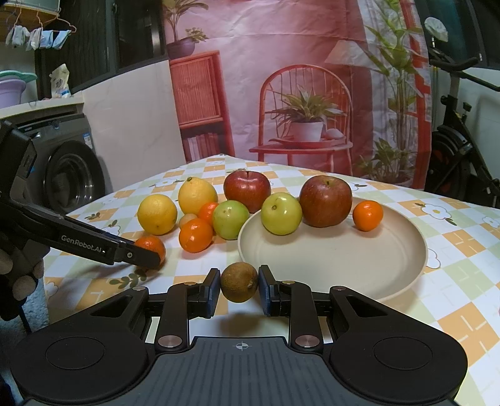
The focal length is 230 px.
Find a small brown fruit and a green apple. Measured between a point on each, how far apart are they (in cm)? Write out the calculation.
Small brown fruit: pixel (239, 285), depth ≈ 13.4 cm
Green apple: pixel (281, 212), depth ≈ 24.8 cm
Gap across the image ≈ 6.4 cm
Depth gap = 24.8 - 13.4 = 11.4 cm
Total distance = √(gap across the image² + depth gap²) = √(6.4² + 11.4²) = 13.1 cm
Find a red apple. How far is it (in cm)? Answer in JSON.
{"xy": [325, 205], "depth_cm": 24.2}
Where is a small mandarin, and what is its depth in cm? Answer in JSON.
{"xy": [368, 215], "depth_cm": 23.6}
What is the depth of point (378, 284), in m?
0.174
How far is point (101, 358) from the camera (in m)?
0.042
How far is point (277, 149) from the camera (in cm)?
93.9
